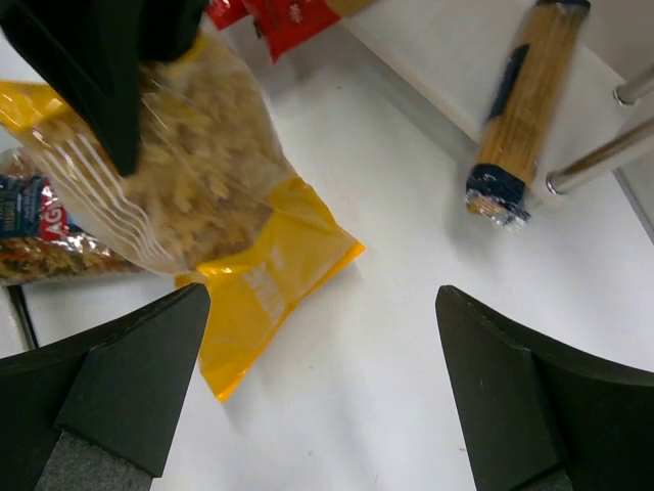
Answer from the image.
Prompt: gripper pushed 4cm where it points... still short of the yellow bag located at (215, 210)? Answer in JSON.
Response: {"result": true}

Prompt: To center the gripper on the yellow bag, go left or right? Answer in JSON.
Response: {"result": "left"}

